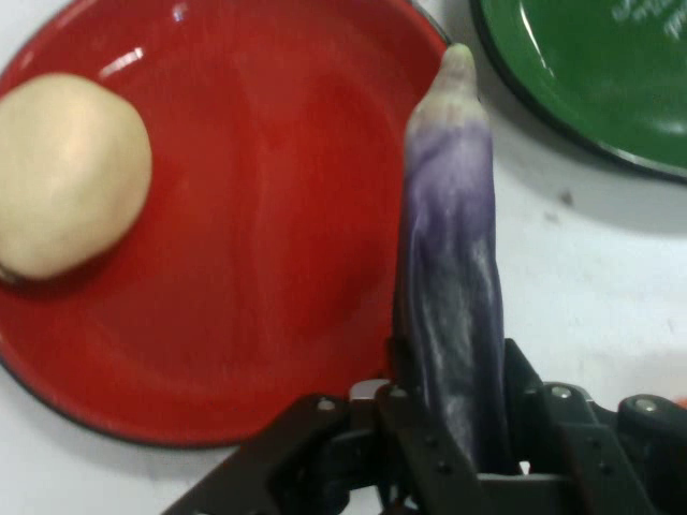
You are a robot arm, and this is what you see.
[request] Work out whether the eggplant at (451, 312) or the green plate at (601, 76) is the more distant one.
[reply] The green plate
[request] At what distance from the camera does the spot at (28, 225) appear? Answer in cm.
[reply] Roughly 27.6 cm
[request] Tell me if the spot at (552, 210) is beyond 55 cm from the camera. Write 1 for yes and 0 for no.
[reply] 0
[request] Can you measure the spot at (403, 21) to the green plate at (601, 76)? Answer in cm.
[reply] Roughly 9.9 cm
[request] Could you estimate how far the spot at (16, 206) is from the camera? Answer in cm.
[reply] Roughly 27.4 cm
[request] So how far away from us is the spot at (403, 21) in this picture? Answer in cm.
[reply] Roughly 30.2 cm
